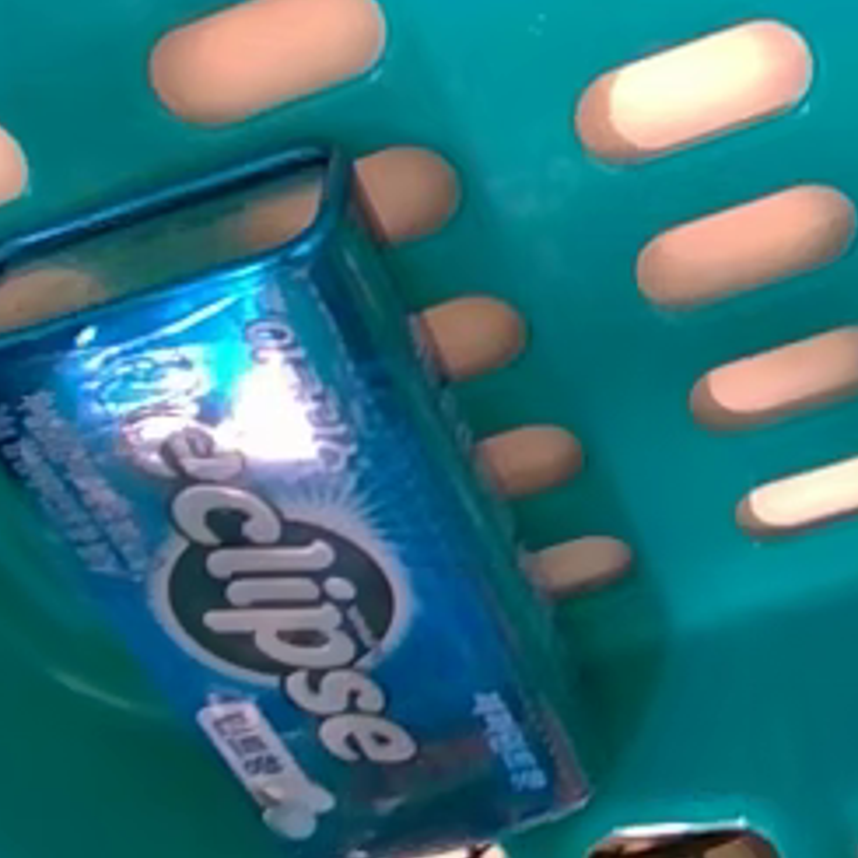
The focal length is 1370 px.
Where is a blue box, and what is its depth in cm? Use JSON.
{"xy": [194, 369], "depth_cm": 11.7}
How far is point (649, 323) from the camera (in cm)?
14.3
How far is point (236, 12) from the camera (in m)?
0.124
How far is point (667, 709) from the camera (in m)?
0.160
